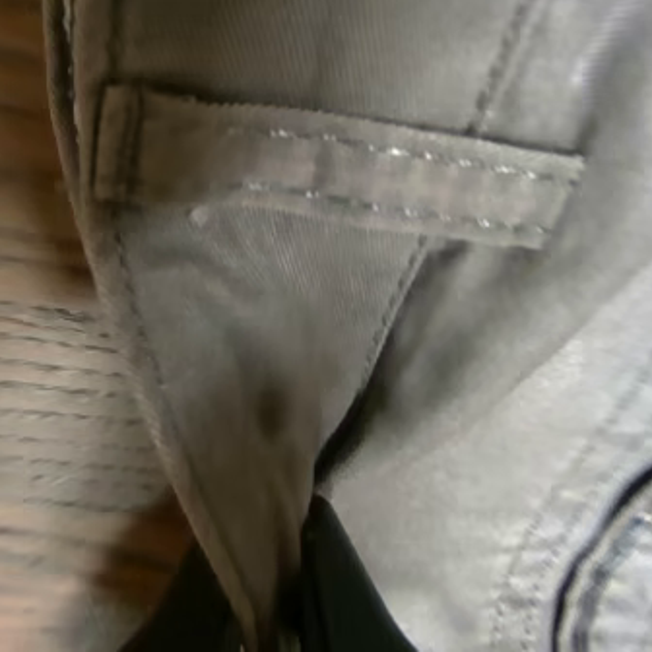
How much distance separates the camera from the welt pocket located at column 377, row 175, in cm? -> Maybe 8.7cm.
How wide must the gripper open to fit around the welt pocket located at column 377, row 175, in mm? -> Just about 14mm.
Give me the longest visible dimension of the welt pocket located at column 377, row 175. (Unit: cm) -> It measures roughly 6.8cm.
